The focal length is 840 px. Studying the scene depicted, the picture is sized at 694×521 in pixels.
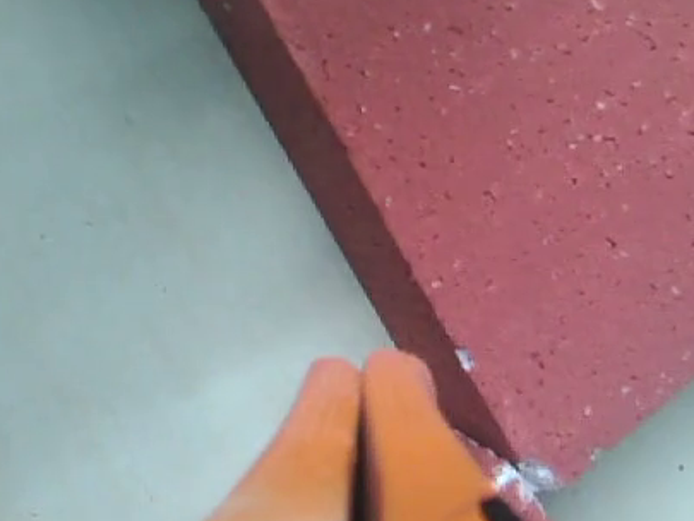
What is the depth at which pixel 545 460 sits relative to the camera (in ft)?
0.648

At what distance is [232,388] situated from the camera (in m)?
0.221

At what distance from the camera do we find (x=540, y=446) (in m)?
0.197

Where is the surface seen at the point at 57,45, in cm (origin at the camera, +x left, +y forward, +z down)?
(7.1, 20.6, -5.3)

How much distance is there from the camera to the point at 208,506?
0.221 metres

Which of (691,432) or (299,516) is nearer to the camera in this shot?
(299,516)

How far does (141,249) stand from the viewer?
213 mm

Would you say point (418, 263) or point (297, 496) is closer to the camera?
point (297, 496)

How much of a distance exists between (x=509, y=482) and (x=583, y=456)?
20 millimetres

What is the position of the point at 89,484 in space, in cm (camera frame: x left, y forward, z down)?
(6.2, 21.2, 5.4)

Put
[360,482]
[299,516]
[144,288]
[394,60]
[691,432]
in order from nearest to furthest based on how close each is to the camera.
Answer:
[299,516]
[360,482]
[394,60]
[144,288]
[691,432]

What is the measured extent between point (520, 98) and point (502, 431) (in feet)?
0.249

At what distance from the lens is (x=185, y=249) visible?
21.6cm

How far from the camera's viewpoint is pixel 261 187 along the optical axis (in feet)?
0.727

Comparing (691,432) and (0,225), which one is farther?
(691,432)

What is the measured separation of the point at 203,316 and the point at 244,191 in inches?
1.33

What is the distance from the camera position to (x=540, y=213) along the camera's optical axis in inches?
7.68

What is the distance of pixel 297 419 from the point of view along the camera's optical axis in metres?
0.097

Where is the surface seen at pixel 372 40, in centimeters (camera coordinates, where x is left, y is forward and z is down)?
(-0.6, 18.1, -4.8)

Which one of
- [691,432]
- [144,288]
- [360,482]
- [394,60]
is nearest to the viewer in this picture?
[360,482]

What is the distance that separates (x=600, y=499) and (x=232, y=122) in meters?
0.153

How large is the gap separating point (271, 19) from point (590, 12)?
0.077 meters

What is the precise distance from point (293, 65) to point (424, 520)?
0.123 meters
